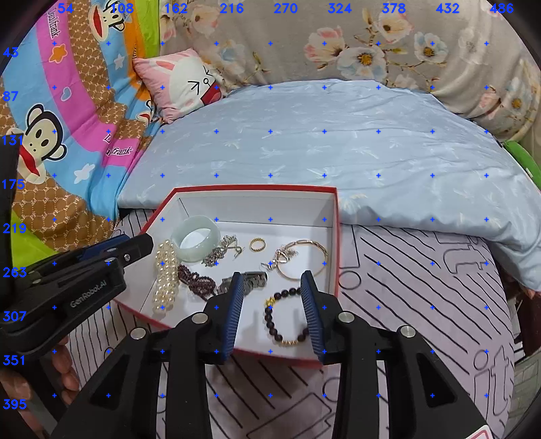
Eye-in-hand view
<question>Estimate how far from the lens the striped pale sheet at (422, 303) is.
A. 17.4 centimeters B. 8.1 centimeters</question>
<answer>A.</answer>
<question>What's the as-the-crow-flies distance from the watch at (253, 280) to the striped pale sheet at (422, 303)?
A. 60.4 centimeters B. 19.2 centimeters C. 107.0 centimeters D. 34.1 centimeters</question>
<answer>B.</answer>
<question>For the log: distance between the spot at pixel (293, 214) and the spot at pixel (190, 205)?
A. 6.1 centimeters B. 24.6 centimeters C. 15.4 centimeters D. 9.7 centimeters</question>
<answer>C.</answer>
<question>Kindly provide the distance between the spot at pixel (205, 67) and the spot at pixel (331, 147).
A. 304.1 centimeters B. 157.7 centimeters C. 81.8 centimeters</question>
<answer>C.</answer>
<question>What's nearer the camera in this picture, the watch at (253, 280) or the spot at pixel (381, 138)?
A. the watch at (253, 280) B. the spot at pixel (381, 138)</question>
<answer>A.</answer>
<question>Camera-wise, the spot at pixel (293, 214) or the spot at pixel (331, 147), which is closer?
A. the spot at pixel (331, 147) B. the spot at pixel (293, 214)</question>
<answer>B.</answer>
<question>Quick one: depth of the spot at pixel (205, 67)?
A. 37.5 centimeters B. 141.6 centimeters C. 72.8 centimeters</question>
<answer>C.</answer>
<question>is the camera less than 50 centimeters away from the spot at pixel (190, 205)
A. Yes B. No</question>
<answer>A.</answer>
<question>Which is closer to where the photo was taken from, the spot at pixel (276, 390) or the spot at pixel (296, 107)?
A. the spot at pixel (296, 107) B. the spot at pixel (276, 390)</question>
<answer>B.</answer>
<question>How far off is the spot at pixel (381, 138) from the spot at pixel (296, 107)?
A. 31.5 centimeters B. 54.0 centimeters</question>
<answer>A.</answer>
